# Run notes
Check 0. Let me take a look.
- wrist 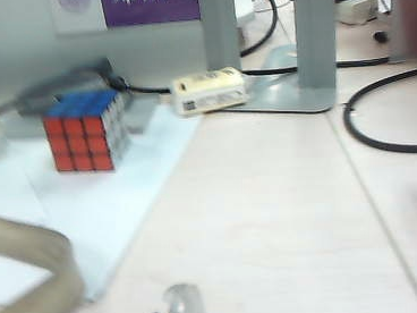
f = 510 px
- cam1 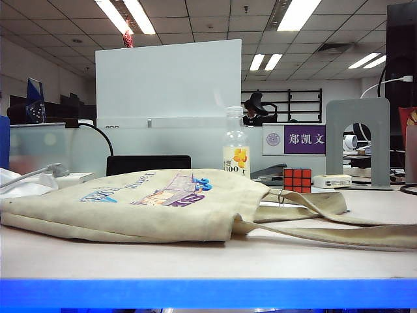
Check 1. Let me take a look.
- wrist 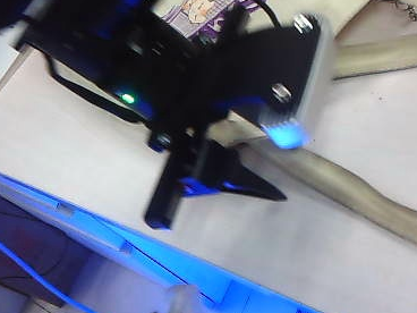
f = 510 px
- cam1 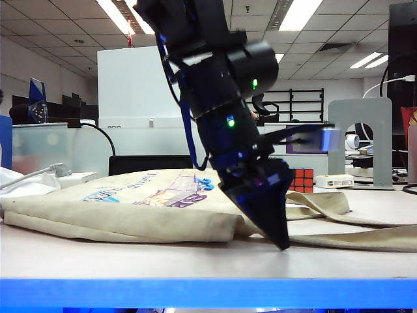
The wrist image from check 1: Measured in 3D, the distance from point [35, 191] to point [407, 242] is 14 inches.
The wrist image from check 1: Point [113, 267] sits 55 inches from the camera.
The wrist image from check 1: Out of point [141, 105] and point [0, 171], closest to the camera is point [141, 105].
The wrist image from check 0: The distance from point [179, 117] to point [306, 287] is 11 inches.
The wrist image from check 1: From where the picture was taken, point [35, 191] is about 20 inches away.
